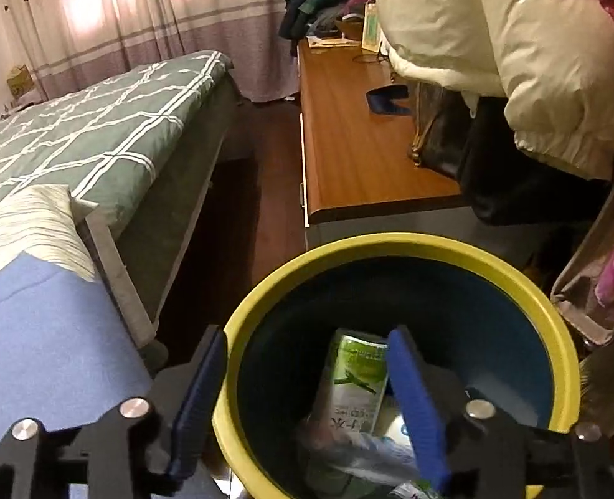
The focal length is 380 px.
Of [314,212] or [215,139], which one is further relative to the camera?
[215,139]

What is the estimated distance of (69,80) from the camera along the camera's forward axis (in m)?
2.659

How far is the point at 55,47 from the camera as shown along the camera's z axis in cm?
246.5

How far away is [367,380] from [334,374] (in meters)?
0.029

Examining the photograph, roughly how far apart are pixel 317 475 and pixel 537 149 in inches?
13.18

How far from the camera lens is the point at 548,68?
0.182 metres

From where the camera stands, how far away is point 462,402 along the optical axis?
7.7 centimetres

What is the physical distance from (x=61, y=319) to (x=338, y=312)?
0.749ft

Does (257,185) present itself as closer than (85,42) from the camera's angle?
Yes

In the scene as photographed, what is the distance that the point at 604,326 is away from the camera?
0.822 feet

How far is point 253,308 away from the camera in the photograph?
276 millimetres

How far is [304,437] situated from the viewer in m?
0.333

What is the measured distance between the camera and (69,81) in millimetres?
2664

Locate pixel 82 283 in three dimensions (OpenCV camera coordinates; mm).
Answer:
(-171, 26, 256)

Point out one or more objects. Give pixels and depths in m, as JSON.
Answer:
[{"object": "green carton", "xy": [354, 381], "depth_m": 0.310}, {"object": "yellow-rimmed bin", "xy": [435, 247], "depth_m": 0.306}, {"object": "wooden desk", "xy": [360, 144], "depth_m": 0.763}, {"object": "silvery wrapper", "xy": [367, 462], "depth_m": 0.313}]

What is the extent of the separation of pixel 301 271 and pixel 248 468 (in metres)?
0.162

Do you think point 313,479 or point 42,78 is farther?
point 42,78

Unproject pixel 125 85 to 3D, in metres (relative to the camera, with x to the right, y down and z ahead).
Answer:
(-0.945, -0.848, 1.702)
